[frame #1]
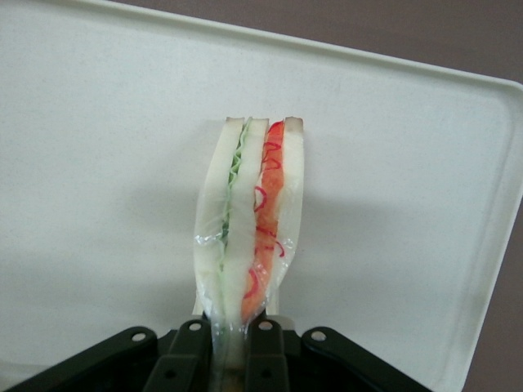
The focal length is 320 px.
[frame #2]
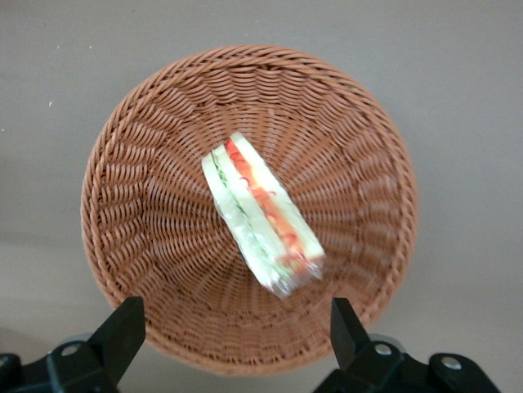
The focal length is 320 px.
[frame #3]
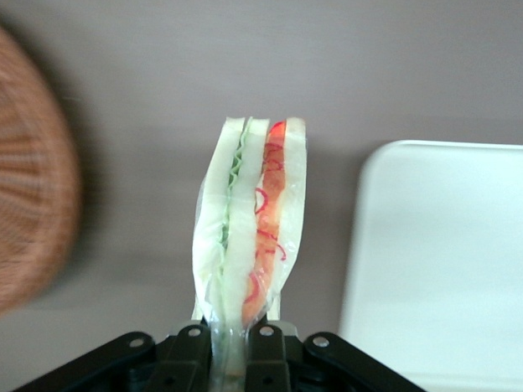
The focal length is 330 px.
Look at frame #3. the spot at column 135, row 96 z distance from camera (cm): 28.2
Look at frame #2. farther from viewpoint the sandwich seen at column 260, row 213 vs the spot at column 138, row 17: spot at column 138, row 17
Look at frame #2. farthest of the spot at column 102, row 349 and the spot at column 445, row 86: spot at column 445, row 86
